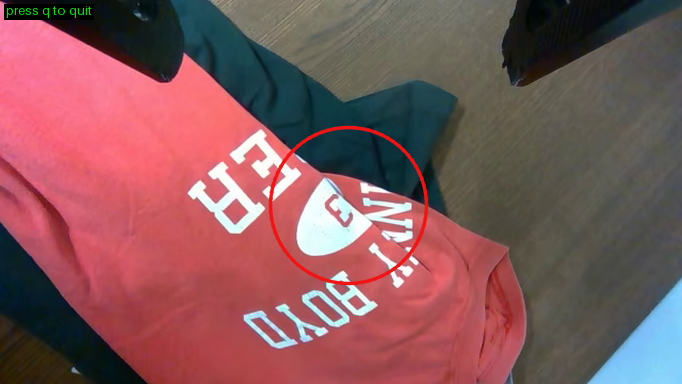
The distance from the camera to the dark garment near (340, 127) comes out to 30.2 cm.
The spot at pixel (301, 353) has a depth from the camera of 28.3 cm.
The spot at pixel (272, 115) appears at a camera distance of 29.2 cm.
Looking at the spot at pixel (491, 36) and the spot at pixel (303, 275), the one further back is the spot at pixel (491, 36).
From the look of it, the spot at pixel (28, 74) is 25.2 cm from the camera.
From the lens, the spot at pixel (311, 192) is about 28.3 cm away.
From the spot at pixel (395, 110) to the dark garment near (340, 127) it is 5.2 cm.
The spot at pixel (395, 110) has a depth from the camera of 30.8 cm.
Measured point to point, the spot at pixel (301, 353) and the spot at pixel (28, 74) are 29.6 cm apart.
